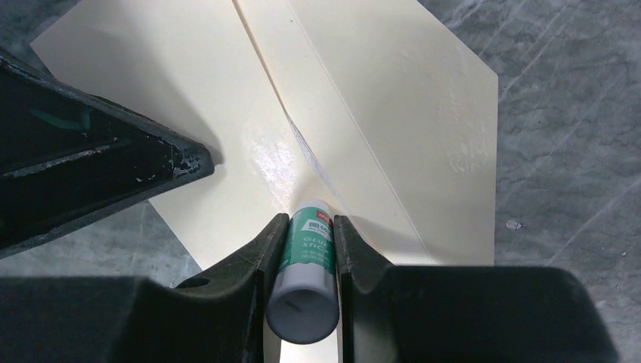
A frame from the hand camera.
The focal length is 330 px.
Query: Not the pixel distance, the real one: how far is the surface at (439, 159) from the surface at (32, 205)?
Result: about 0.158 m
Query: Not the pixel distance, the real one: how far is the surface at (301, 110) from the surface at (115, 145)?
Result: about 0.076 m
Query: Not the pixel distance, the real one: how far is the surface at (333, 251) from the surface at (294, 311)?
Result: about 0.031 m
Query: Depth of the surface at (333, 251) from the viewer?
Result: about 0.116 m
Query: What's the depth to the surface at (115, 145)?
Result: about 0.126 m
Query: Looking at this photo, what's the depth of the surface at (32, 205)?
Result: about 0.110 m
